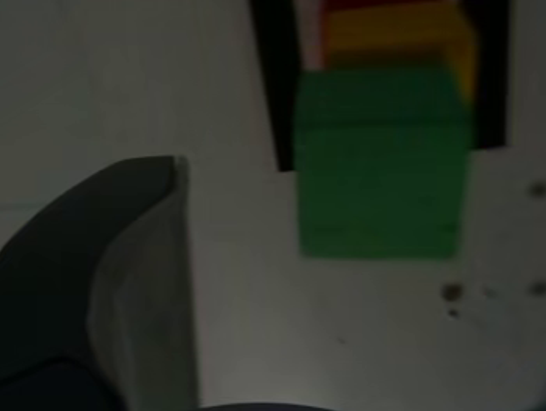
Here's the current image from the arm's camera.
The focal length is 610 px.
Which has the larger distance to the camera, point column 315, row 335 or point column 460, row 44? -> point column 315, row 335
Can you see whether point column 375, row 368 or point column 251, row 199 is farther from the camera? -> point column 375, row 368
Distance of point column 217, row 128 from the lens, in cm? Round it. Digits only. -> 28
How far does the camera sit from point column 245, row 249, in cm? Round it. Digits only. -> 31
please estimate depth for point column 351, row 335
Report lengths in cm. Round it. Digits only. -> 34
